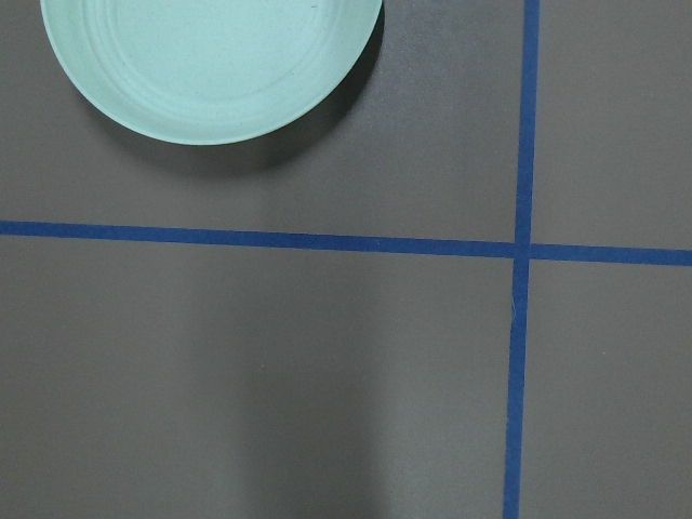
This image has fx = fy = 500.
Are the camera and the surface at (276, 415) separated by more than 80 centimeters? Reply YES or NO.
NO

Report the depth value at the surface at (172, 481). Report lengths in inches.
approximately 13.5 inches

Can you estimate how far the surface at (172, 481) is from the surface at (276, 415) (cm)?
approximately 8.6 centimeters

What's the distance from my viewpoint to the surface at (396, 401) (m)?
approximately 0.333 meters

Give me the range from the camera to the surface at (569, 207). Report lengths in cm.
approximately 32.6 centimeters

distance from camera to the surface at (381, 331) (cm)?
approximately 33.4 centimeters

